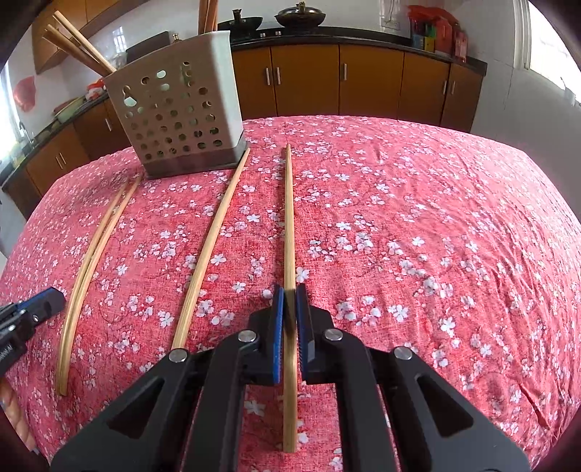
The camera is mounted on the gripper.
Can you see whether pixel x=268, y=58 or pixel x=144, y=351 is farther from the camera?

pixel x=268, y=58

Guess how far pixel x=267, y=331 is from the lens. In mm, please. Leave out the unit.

82

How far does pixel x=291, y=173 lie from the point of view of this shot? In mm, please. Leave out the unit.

199

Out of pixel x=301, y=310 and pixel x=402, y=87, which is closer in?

pixel x=301, y=310

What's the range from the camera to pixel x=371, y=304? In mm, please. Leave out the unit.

120

